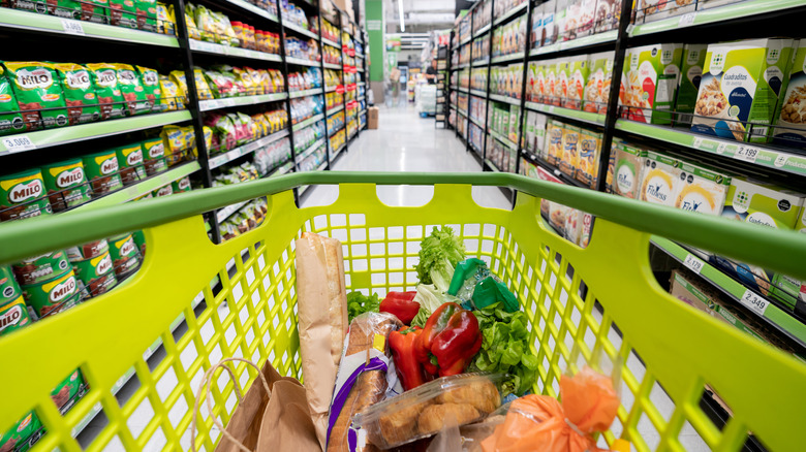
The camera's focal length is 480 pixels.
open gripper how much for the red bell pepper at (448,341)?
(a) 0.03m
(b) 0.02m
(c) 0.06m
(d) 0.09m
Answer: d
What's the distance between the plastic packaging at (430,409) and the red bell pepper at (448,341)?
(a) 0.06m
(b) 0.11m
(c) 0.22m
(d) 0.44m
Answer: b
